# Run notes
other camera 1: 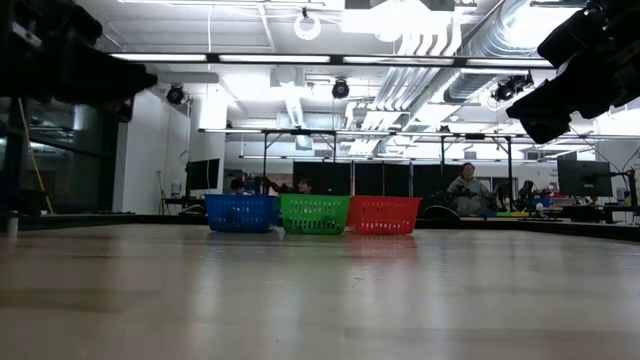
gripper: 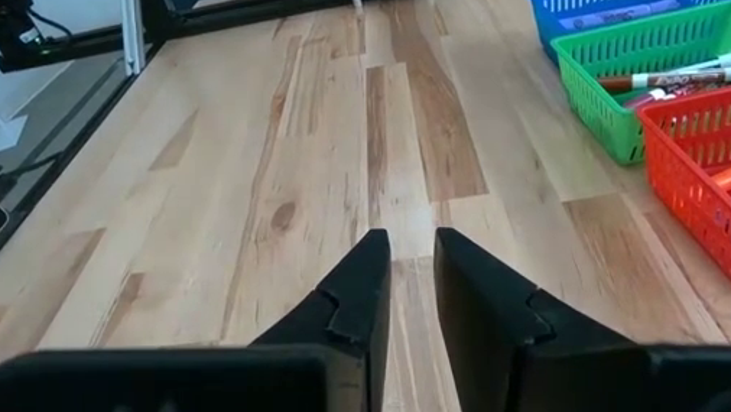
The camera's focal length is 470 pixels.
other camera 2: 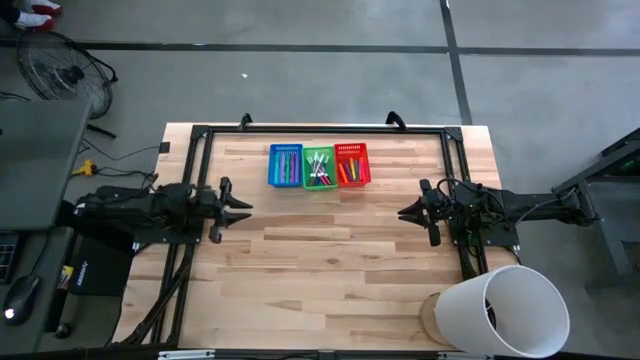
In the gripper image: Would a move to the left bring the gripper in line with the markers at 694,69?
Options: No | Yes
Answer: No
